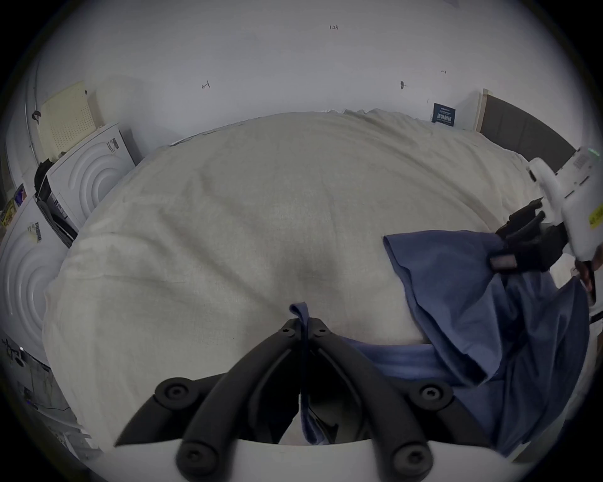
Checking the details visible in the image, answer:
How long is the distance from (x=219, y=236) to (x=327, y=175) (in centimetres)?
17.7

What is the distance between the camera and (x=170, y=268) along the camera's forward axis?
17.0 centimetres

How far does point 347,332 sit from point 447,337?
0.078 meters

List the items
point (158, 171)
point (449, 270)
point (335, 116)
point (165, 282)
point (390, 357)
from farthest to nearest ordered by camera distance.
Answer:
point (335, 116)
point (158, 171)
point (165, 282)
point (449, 270)
point (390, 357)

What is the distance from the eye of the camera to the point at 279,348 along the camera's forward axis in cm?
7.3

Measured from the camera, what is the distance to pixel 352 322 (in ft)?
0.407

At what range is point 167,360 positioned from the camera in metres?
0.108

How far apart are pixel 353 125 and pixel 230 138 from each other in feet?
1.271

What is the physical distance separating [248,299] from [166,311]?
9.4cm

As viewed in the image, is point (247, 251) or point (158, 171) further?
point (158, 171)

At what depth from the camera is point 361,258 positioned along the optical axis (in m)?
0.160

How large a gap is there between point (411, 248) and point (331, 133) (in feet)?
1.260

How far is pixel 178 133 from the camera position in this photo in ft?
2.469

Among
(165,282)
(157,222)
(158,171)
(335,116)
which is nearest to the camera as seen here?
(165,282)

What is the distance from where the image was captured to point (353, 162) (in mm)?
285

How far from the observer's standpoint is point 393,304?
129 mm

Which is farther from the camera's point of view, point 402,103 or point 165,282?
point 402,103

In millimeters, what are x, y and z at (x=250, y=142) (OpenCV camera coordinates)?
(-135, -260, 413)

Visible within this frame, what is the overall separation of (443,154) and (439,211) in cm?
25.8

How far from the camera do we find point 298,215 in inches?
8.04

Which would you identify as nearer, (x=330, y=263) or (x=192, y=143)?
(x=330, y=263)

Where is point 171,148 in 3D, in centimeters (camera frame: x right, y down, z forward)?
(-59.0, -42.2, 60.2)

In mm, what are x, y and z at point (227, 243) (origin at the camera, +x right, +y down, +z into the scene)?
(-82, 2, 186)
